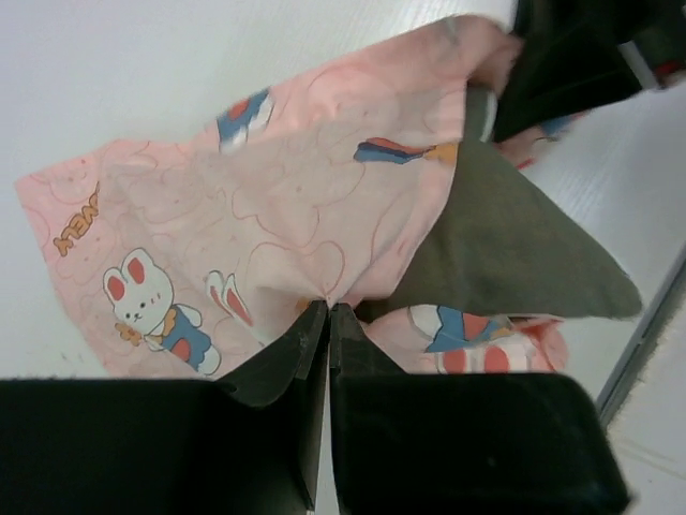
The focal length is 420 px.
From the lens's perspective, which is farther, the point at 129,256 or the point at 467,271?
the point at 129,256

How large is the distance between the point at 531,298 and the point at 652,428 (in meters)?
0.29

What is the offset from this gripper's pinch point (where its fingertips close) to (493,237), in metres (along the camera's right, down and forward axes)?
(0.079, -0.029, 0.057)

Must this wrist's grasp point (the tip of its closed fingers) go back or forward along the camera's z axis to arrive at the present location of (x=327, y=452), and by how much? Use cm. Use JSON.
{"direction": "back", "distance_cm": 9.5}

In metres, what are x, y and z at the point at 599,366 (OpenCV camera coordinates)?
(0.230, 0.093, 0.376)

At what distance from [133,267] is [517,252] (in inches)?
10.48

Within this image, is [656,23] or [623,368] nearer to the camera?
[656,23]

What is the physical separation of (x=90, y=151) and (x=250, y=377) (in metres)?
0.39

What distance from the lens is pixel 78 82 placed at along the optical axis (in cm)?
37.1

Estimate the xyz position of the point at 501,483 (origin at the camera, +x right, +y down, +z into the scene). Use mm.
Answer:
(11, 16, 29)

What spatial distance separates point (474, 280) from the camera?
0.20 metres

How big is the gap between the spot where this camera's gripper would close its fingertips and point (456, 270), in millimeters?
81

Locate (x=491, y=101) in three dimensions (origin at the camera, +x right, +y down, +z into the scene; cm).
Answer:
(8.0, -8.8, 22.7)

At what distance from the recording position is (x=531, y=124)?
0.24m

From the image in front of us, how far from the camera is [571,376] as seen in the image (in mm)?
379

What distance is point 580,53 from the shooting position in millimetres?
190

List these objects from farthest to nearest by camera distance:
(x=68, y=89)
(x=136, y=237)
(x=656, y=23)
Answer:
(x=68, y=89), (x=136, y=237), (x=656, y=23)

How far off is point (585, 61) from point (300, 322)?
0.18m

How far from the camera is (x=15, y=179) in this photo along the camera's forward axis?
1.266 feet

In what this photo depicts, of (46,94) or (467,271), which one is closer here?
(467,271)

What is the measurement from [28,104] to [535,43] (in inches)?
16.59

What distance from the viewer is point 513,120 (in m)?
0.24

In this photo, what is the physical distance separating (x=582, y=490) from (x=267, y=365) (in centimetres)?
6.8

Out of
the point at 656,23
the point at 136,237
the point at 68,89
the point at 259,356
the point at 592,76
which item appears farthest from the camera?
the point at 68,89

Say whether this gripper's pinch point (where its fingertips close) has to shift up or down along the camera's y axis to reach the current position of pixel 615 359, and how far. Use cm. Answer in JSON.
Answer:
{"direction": "down", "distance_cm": 7.1}

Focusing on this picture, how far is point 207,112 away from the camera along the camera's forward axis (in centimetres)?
36.7

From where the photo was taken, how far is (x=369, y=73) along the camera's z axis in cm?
23.8
